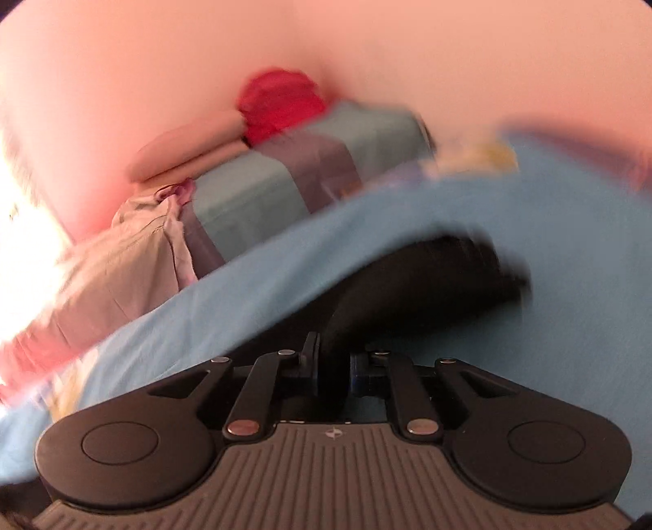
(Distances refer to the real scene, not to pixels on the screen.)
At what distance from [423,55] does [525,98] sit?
1.024ft

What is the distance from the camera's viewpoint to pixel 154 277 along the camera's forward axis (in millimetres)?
670

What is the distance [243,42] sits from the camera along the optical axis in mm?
998

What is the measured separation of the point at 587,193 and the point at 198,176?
1.04 m

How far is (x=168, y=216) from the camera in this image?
696 millimetres

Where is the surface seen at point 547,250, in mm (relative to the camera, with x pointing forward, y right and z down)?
(197, 171, -13)

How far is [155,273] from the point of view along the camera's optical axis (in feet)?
2.19

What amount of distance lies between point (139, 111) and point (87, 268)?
709mm

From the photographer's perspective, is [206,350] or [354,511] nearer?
[354,511]

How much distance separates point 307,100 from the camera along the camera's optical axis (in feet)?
3.46

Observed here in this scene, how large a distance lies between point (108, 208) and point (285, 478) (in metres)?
1.44

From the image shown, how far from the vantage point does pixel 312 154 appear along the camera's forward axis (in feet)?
2.46

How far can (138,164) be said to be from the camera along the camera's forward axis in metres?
0.88

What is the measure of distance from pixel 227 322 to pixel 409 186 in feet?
0.81

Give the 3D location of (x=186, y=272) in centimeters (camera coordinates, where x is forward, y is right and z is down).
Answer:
(69.5, -35.4, 1.6)

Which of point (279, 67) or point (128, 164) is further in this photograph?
point (279, 67)

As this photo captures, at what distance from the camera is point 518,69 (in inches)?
16.37

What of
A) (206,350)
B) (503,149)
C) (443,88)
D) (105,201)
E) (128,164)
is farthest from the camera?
(105,201)

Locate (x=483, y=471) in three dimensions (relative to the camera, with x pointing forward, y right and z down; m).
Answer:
(0.041, 0.027, 0.037)

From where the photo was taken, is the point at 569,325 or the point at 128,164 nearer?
the point at 569,325

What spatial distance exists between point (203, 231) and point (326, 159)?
1.167 feet

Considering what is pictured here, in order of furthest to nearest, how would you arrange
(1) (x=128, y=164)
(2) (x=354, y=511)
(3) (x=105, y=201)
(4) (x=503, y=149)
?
(3) (x=105, y=201) > (1) (x=128, y=164) > (4) (x=503, y=149) > (2) (x=354, y=511)

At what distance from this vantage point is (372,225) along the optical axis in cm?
30.2
